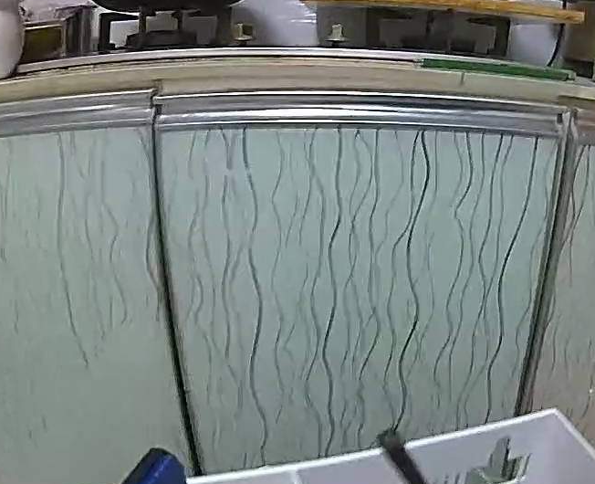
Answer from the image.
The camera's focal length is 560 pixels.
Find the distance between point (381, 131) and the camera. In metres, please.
0.581 metres
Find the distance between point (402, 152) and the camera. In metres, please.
0.587 metres
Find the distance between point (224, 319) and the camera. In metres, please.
0.668 metres
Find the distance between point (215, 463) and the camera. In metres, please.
0.752 metres
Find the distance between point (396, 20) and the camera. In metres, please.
0.844 metres
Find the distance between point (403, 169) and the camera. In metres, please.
0.593 metres
